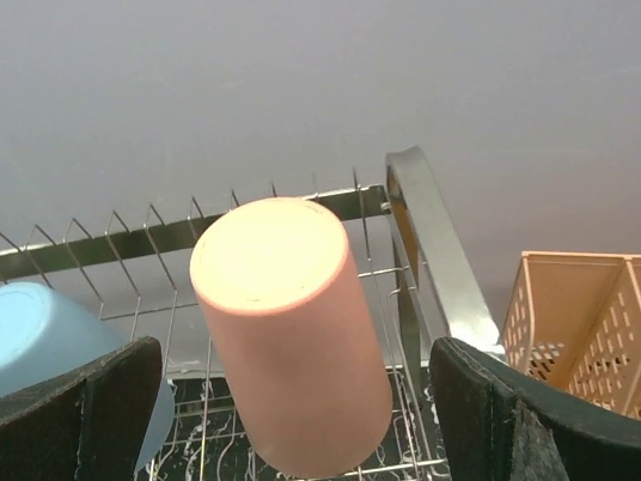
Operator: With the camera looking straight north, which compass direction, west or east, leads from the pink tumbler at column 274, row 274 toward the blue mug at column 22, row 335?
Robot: west
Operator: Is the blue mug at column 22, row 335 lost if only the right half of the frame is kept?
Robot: yes
